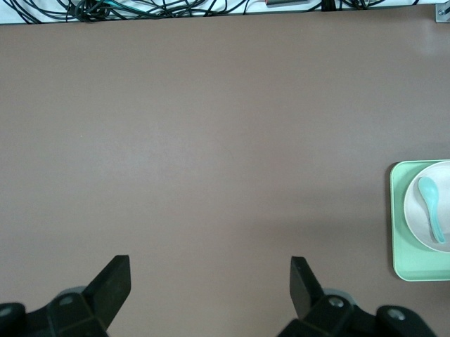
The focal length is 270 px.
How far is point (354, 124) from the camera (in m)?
0.60
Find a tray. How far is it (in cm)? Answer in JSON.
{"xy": [399, 232], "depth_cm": 59.2}
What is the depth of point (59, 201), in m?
0.62
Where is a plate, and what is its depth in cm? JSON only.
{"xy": [420, 225], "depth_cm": 58.6}
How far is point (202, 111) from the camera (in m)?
0.61
